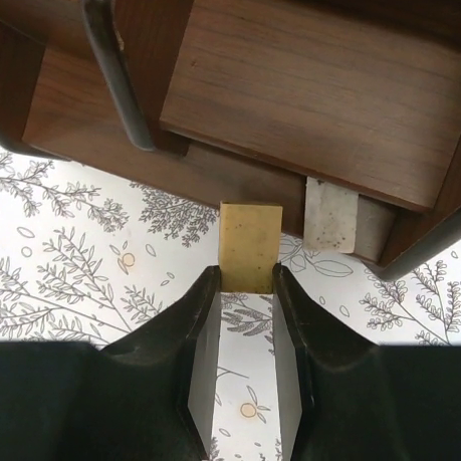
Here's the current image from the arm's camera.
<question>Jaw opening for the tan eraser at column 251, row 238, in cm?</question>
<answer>2.1 centimeters</answer>
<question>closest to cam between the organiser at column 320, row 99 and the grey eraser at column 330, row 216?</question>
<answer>The organiser</answer>
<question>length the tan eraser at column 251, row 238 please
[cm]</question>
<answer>3.2 centimeters</answer>
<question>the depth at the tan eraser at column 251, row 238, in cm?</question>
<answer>14.1 centimeters</answer>
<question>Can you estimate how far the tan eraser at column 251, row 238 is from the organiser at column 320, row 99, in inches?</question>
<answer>2.1 inches</answer>
